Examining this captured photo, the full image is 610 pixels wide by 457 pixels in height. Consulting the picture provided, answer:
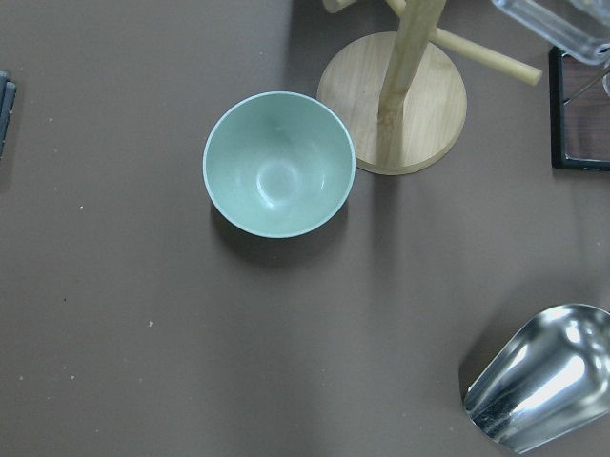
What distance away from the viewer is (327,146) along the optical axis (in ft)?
1.364

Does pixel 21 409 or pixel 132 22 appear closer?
pixel 21 409

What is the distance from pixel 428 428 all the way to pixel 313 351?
0.125 m

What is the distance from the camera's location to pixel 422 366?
1.347 ft

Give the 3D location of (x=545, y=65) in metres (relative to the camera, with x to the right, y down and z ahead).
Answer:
(0.250, -0.169, 0.458)

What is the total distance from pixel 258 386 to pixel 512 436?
229 millimetres

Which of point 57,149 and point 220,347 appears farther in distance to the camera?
point 57,149

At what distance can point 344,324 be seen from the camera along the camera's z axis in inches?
16.51

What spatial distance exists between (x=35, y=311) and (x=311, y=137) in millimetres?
319

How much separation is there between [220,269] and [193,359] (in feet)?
0.289

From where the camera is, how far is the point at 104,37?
0.478 meters

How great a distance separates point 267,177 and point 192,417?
0.238 metres

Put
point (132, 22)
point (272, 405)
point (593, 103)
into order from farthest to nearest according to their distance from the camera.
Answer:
point (132, 22) > point (593, 103) > point (272, 405)

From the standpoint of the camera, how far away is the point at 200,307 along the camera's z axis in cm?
42.6

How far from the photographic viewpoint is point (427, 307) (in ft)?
1.376

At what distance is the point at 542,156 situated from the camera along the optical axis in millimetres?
441

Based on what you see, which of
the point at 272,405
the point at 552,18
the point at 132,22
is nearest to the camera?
the point at 552,18

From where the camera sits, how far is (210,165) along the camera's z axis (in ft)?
1.295

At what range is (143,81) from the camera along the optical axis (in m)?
0.468

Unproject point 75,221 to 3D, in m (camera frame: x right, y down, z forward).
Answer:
(-0.233, -0.006, 0.445)

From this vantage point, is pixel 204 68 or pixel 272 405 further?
pixel 204 68

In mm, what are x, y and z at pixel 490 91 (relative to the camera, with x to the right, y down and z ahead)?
(190, -139, 454)

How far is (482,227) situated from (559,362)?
0.447 ft
